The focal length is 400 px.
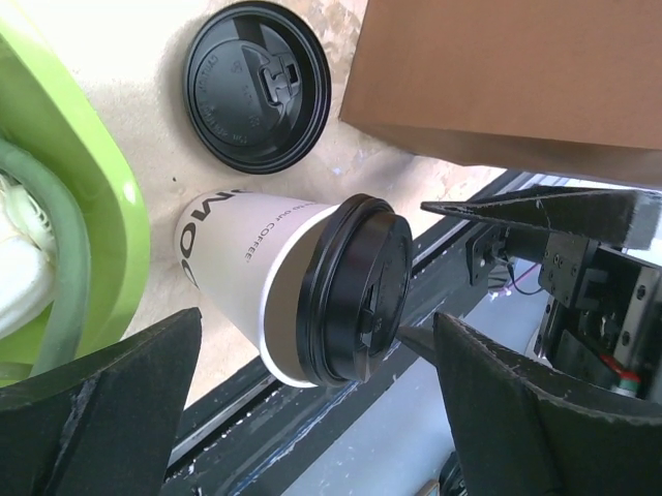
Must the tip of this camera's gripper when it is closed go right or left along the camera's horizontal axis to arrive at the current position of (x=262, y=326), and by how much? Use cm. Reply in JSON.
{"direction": "left", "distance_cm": 2.1}

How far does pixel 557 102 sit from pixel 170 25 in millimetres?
198

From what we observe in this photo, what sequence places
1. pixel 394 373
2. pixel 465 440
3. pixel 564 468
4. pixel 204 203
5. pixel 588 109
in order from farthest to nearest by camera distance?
pixel 394 373 > pixel 204 203 > pixel 588 109 > pixel 465 440 > pixel 564 468

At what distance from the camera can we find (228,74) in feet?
0.736

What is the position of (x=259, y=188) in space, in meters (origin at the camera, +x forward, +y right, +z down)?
(0.267, -0.052, -0.042)

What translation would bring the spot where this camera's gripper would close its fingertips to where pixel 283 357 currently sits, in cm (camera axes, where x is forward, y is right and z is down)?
(1.6, -1.4, 1.9)

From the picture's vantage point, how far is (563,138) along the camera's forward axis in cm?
19.5

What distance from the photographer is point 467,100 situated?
0.230m

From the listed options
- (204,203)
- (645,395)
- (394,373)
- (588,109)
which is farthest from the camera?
(394,373)

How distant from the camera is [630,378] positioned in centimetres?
15.7

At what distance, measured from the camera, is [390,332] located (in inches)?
8.13

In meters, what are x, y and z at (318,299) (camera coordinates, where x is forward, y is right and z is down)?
(0.153, -0.007, 0.018)

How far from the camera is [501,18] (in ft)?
0.720

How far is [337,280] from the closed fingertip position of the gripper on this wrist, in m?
0.017

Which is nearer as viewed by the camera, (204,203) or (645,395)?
(645,395)

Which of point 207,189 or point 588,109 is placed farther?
point 207,189

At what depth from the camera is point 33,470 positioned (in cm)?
6.5

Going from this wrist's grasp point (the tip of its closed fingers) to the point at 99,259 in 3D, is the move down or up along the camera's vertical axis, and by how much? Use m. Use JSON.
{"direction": "up", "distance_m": 0.021}

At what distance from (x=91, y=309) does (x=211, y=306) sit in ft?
0.408

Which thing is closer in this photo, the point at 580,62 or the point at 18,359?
the point at 18,359

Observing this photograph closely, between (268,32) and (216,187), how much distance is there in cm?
9.5

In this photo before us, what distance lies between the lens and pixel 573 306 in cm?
20.1

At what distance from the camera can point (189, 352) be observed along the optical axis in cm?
13.4

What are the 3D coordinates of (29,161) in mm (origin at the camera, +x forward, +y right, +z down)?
(134, -103, -30)

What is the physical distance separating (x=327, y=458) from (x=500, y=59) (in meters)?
0.377

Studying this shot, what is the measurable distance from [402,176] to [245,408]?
24.2 centimetres
